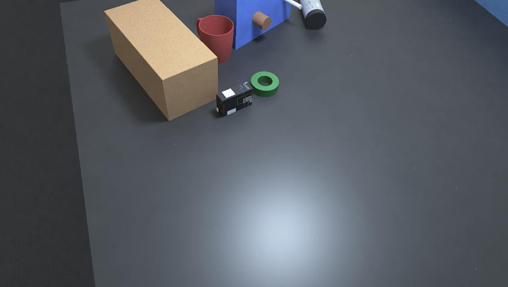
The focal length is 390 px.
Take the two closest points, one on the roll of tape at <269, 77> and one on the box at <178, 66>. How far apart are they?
About 7.5 cm
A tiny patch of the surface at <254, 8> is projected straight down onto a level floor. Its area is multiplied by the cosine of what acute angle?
About 89°
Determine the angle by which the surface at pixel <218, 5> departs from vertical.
About 0°
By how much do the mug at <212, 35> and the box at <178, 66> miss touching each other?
About 3.7 cm
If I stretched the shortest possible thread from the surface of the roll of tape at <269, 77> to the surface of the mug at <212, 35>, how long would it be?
About 8.4 cm
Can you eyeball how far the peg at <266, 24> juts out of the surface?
About 3.2 cm
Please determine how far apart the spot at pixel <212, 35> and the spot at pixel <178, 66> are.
About 14.8 cm
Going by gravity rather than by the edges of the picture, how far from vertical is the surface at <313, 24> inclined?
About 0°
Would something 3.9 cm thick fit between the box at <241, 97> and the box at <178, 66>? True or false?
False
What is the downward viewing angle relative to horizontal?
About 52°
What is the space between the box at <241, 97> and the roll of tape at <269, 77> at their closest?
About 2.2 cm
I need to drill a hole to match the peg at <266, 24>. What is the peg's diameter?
About 3.2 cm
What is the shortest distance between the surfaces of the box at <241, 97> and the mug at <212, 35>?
About 11.6 cm
